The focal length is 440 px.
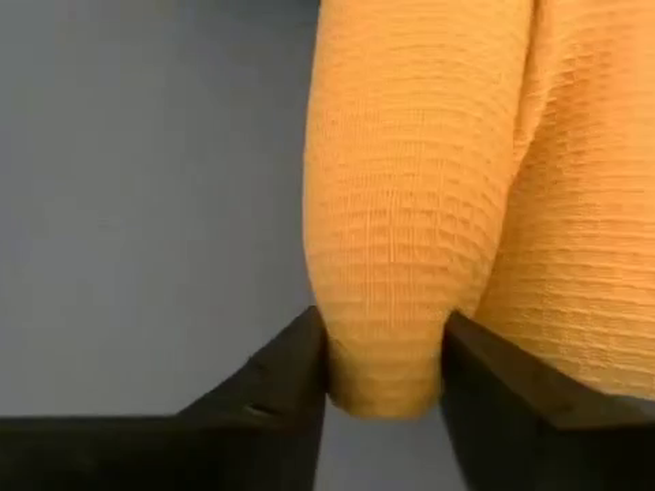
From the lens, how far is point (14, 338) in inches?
6.60

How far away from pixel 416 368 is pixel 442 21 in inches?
2.87

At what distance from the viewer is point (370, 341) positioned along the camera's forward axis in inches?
3.47

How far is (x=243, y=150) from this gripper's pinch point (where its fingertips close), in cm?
7.3

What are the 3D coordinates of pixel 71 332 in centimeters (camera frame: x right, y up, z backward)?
(-9.2, -3.1, -16.0)

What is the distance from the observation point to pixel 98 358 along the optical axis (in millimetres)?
155

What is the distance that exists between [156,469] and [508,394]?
0.05 meters

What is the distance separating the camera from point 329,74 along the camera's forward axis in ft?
0.33

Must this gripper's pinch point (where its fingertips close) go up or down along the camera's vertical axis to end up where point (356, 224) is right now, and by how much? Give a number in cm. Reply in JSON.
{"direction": "up", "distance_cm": 2.3}

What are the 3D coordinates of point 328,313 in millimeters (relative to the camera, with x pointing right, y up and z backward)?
(0, -14, -93)

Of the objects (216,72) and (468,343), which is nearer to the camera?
(468,343)

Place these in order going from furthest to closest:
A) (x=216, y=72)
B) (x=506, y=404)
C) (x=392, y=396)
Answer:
(x=216, y=72)
(x=392, y=396)
(x=506, y=404)

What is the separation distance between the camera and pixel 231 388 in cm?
6.5

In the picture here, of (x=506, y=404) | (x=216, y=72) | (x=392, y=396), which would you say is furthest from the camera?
(x=216, y=72)

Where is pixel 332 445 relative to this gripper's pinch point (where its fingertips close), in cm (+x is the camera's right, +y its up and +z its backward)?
(-1.2, -3.9, -1.9)

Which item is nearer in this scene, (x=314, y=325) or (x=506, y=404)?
(x=506, y=404)

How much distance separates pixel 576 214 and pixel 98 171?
0.15 metres

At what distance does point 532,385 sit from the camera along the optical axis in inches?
2.60

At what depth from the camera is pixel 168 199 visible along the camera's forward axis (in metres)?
0.15

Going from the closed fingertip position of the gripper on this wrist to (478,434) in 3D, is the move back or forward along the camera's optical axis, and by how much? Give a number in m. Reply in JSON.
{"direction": "back", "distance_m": 0.033}

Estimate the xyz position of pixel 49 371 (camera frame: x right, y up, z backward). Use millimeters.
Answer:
(-101, -46, -161)

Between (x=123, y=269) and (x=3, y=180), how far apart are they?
0.227ft

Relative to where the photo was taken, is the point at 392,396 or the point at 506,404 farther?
the point at 392,396

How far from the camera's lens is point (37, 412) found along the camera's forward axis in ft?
0.53

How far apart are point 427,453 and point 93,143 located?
0.504 feet

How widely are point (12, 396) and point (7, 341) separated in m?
0.02

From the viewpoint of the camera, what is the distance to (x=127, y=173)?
157 millimetres
